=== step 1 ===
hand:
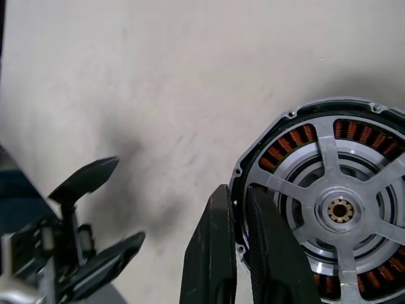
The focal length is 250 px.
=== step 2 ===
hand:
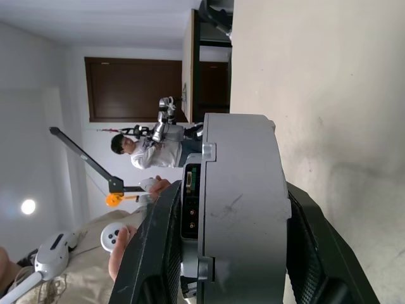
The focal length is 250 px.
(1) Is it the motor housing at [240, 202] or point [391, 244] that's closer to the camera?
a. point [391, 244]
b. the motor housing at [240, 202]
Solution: b
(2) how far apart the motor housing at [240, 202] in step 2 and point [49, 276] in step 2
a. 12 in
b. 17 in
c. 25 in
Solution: c
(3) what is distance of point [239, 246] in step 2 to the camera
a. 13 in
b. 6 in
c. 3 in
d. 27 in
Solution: c
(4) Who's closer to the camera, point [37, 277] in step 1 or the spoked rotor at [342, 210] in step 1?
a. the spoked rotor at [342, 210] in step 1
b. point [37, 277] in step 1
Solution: a
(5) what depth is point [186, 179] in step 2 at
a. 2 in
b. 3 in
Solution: b
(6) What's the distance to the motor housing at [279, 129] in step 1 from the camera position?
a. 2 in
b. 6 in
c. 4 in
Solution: c
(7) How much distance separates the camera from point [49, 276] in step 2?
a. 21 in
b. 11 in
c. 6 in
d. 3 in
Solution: a
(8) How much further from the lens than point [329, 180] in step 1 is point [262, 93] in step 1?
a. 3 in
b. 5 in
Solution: a
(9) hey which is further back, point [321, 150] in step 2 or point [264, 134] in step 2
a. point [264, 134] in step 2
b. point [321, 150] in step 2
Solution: b
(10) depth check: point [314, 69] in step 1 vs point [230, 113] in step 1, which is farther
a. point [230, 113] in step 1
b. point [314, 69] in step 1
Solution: a
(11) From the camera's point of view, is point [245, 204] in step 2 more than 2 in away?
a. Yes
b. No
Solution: a
